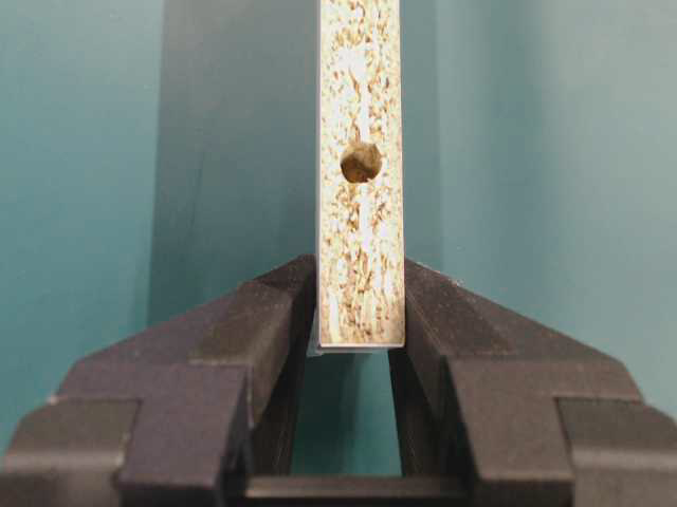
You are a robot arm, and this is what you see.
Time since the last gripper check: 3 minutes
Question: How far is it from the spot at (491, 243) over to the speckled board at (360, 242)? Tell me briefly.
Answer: Just about 7.3 centimeters.

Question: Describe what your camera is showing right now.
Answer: A dark gripper is closed around a narrow speckled tan and white board with a round hole in it, above a teal surface.

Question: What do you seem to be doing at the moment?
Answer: Gripping a narrow board

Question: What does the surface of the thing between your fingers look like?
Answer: It has irregular tan and brown flecks on a whitish background, like the edge of chipboard.

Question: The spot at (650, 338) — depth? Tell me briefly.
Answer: Around 10.5 centimeters.

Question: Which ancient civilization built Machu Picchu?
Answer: The Inca built Machu Picchu.

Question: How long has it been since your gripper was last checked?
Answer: 3 minutes

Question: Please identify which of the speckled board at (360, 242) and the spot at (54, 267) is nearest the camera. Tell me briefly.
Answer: The speckled board at (360, 242), by the look of it.

